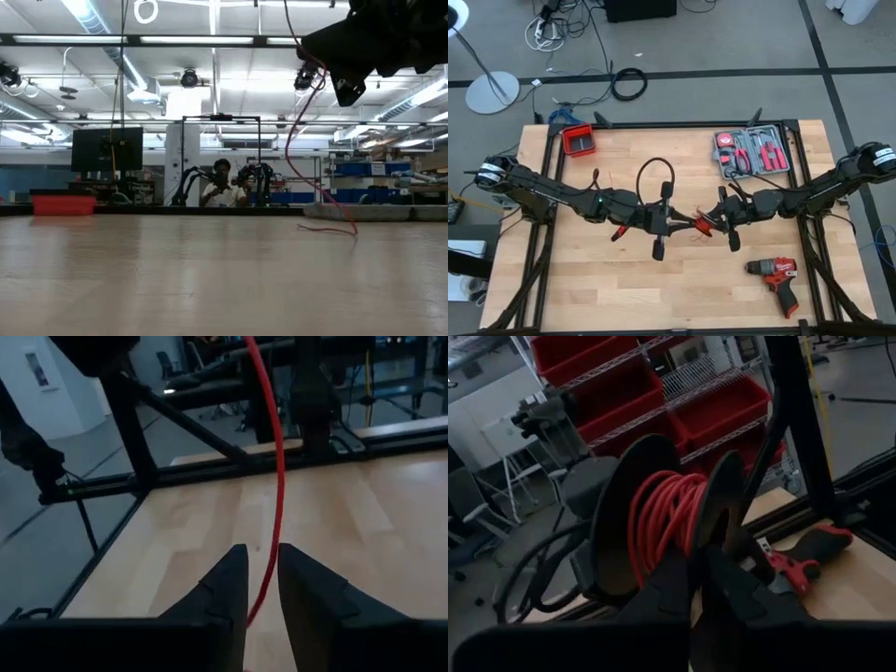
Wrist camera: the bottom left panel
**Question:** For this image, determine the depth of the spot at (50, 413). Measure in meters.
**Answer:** 4.701 meters

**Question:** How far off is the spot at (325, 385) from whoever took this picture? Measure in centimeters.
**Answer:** 51.6 centimeters

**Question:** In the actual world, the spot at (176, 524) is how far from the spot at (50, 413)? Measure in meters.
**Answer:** 5.109 meters

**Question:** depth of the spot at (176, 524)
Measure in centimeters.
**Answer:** 51.3 centimeters

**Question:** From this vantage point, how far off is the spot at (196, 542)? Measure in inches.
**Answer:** 17.8 inches

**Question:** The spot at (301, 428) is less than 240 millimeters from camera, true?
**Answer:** Nope

